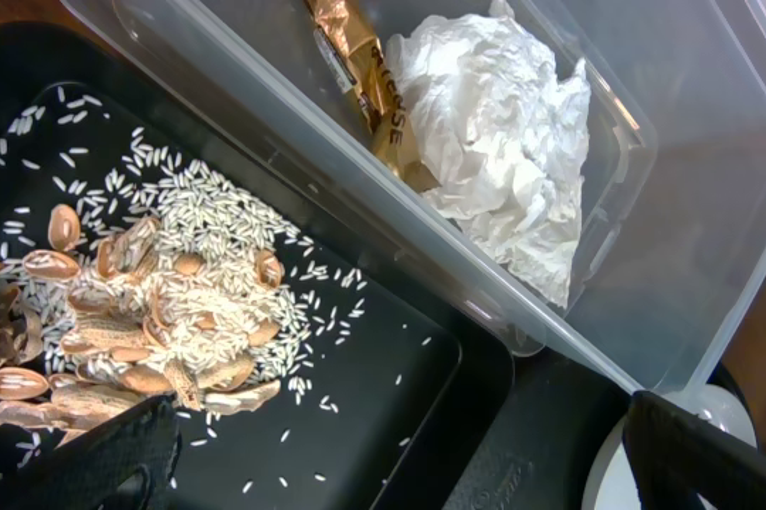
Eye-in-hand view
**Question:** Approach-axis distance from fingertips to the shallow black tray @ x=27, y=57, please.
(A) 221 mm
(B) 117 mm
(C) 414 mm
**Answer:** B

**Question:** Relative to where the hand is now, is the shallow black tray left or right?
(A) left
(B) right
**Answer:** A

**Question:** From what the wrist cam shows, up or down to be dead-on the shallow black tray?
(A) up
(B) down
**Answer:** A

